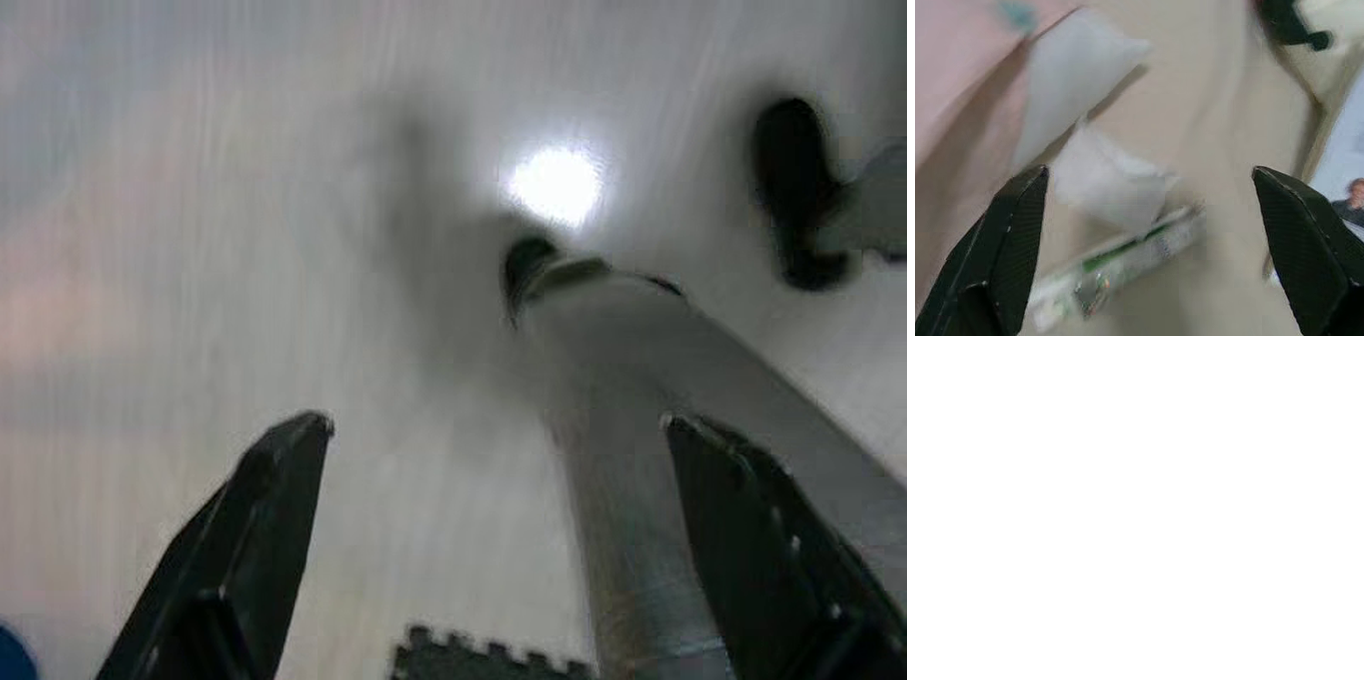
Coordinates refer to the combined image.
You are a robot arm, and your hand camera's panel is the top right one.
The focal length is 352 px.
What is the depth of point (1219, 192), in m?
0.29
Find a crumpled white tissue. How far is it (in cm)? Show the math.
Position in the image: (1111, 179)
Edges: (1058, 153), (1158, 214)
Span in the image = sqrt((1158 - 1058)^2 + (214 - 153)^2) = 117 px
True span: about 9.7 cm
Depth = focal length * true span / span in the image = 352 * 9.7 / 117 = 29.2 cm
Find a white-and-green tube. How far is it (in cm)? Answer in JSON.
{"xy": [1124, 266], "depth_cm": 25.9}
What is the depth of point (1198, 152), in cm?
30.9
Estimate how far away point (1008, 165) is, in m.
0.27
